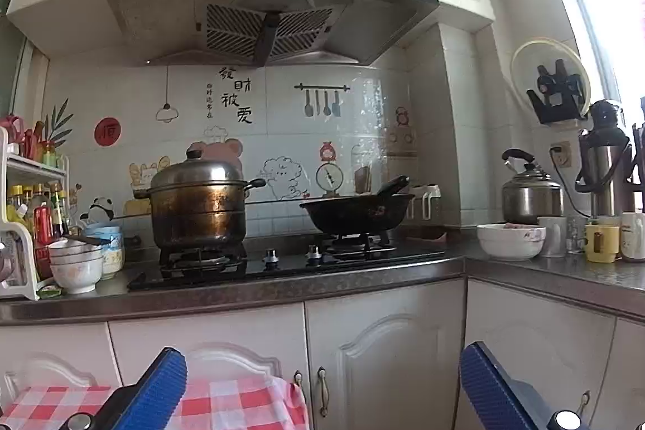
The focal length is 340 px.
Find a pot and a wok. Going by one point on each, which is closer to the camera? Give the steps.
Pot: pixel (195, 196), depth ≈ 75.2 cm
Wok: pixel (381, 212), depth ≈ 83.1 cm
Depths: 75.2 < 83.1
Closer: pot
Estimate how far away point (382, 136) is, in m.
1.254
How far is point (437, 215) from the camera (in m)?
1.123
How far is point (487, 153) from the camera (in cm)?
109.5
